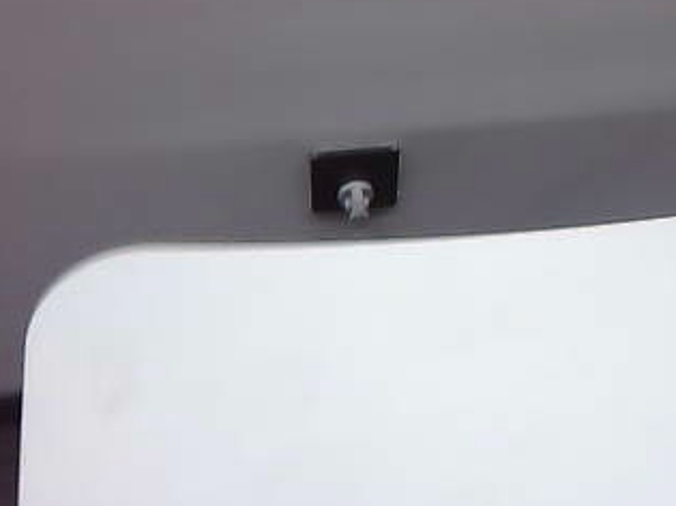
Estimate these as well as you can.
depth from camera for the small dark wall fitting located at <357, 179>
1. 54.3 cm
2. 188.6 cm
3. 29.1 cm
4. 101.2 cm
4
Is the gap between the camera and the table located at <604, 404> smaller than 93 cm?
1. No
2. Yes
2
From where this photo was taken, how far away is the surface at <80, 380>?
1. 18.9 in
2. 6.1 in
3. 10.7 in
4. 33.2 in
1
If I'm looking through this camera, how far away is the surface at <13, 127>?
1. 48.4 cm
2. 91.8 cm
2
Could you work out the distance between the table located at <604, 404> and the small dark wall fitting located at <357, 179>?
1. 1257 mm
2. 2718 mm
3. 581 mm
3
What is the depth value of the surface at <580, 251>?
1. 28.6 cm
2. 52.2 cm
2
